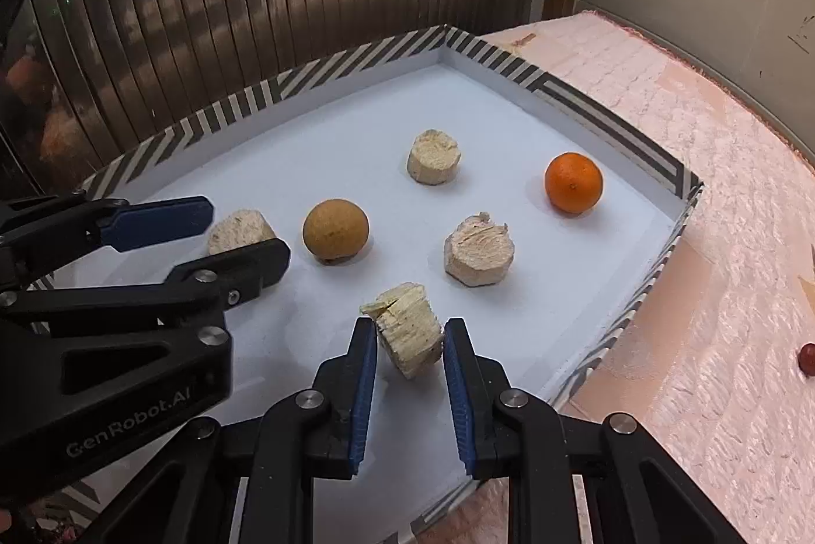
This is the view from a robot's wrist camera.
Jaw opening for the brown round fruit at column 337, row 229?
In reality, the brown round fruit at column 337, row 229 is 28mm wide.
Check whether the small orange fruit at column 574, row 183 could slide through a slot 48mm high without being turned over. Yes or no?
Yes
